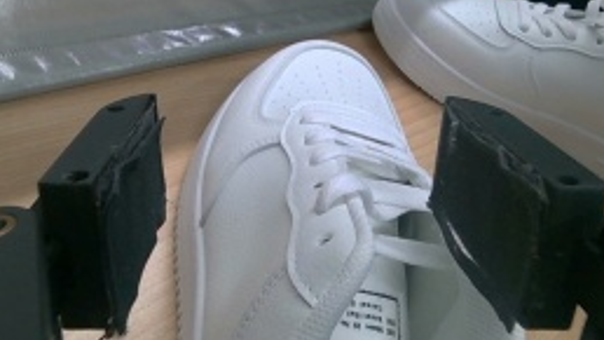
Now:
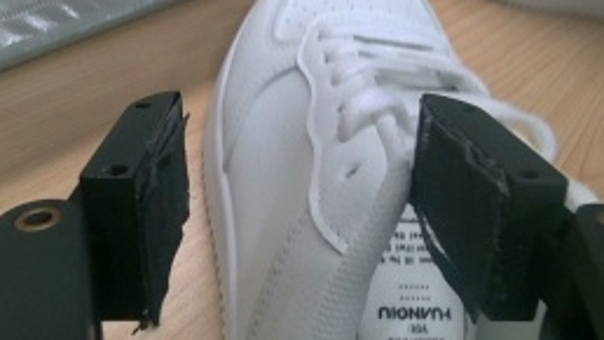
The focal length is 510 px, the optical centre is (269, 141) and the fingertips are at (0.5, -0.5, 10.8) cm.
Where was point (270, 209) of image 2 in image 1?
[245, 264]
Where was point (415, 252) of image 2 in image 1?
[363, 319]
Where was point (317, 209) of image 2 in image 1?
[293, 267]
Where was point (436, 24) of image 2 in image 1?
[397, 124]
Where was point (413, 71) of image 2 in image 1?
[378, 163]
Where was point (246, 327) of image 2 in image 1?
out of view
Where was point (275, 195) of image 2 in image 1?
[251, 253]
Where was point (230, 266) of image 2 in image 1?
[197, 313]
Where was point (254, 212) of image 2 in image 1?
[228, 265]
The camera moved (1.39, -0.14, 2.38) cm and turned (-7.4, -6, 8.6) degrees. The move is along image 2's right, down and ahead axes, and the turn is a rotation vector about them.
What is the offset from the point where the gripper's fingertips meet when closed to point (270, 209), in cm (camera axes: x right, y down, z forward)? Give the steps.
Same point in image 1: (245, 264)
Lens distortion: small
Corrected for the turn = (245, 264) rotated by (7.4, 6, -8.6) degrees = (312, 195)
Parallax in x = 312 - 270 = 42 px
Pixels from centre = 312 - 269 = 43 px
Depth = (focal length · move right - pixels from centre · move ahead) / parallax = (510 · 1.39 - 43 · 2.38) / 42 = (708.9 - 102.34) / 42 = 606.56 / 42 = 14.4 cm
Right of the camera = (x - centre x) · depth / focal length = (270 - 269) · 14.4 / 510 = 0.0 cm
Down from the camera = (y - centre y) · depth / focal length = (209 - 141) · 14.4 / 510 = 1.9 cm
Offset = (right, down, depth) - fingertips = (0.0, 1.9, 14.4) - (0.5, -0.5, 10.8) = (-0.5, 2.4, 3.6) cm
Between the fingers? no
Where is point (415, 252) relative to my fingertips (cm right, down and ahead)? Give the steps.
Same point in image 1: (363, 319)
Lens distortion: small
Corrected for the turn = (363, 319) rotated by (7.4, 6, -8.6) degrees = (436, 232)
Parallax in x = 436 - 415 = 21 px
Pixels from centre = 436 - 269 = 167 px
Depth = (focal length · move right - pixels from centre · move ahead) / parallax = (510 · 1.39 - 167 · 2.38) / 21 = (708.9 - 397.46) / 21 = 311.44 / 21 = 14.8 cm
Right of the camera = (x - centre x) · depth / focal length = (415 - 269) · 14.8 / 510 = 4.2 cm
Down from the camera = (y - centre y) · depth / focal length = (252 - 141) · 14.8 / 510 = 3.2 cm
Offset = (right, down, depth) - fingertips = (4.2, 3.2, 14.8) - (0.5, -0.5, 10.8) = (3.7, 3.7, 4.0) cm
Between the fingers? no
